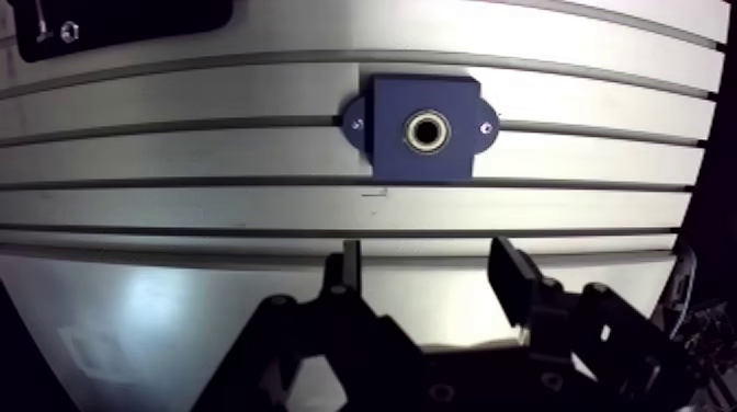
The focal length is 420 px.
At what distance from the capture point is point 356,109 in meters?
0.298

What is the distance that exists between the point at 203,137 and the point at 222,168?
3.0 centimetres

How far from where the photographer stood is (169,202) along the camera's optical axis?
0.348 m

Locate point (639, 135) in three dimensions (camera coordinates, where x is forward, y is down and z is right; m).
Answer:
(0.314, -0.068, 0.261)

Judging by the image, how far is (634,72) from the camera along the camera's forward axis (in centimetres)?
28.2

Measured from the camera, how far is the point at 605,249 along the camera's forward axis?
14.50 inches

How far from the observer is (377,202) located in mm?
346

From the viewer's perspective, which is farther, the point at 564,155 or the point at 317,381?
the point at 317,381

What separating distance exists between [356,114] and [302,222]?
0.108 meters

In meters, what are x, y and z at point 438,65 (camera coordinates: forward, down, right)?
(0.291, -0.106, 0.063)

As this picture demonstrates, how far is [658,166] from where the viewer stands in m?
0.322

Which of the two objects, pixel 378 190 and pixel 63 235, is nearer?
pixel 378 190

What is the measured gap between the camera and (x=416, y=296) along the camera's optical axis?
0.384 metres

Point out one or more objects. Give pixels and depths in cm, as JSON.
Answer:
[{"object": "blue housing", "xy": [422, 125], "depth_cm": 28.9}]

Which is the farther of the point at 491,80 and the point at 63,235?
the point at 63,235

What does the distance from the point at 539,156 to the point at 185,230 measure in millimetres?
316

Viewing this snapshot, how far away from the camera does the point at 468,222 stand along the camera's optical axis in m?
0.354

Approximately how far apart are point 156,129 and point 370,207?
19.2 centimetres
